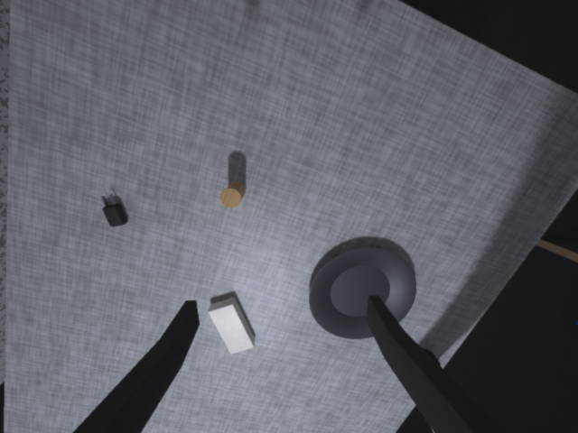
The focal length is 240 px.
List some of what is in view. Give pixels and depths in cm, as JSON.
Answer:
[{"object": "box", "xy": [231, 325], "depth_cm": 42.7}, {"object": "charger", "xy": [114, 212], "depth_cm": 35.7}, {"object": "cylinder", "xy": [233, 194], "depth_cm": 32.0}, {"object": "plate", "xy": [353, 287], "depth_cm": 43.3}]

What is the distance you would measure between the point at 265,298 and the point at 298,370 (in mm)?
194

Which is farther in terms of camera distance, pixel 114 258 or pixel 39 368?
pixel 39 368

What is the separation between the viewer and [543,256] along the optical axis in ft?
4.59

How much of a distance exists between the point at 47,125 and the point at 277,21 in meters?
0.35

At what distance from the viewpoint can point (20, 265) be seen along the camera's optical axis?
1.296 feet

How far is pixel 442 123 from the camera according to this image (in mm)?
353

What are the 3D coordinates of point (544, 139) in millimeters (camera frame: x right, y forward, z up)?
(396, 367, 120)

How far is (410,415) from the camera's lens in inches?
70.71

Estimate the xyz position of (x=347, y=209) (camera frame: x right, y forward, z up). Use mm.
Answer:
(96, 389, 11)

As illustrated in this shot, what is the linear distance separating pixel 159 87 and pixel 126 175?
138 millimetres

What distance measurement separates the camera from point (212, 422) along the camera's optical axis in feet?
1.76

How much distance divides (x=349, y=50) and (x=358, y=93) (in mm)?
55

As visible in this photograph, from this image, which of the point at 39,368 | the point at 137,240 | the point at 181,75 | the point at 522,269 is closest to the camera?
the point at 181,75

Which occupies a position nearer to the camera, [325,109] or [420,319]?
[325,109]

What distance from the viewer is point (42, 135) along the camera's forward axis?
1.097ft

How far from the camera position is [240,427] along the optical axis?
54.5 centimetres

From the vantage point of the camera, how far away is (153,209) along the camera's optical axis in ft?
1.23
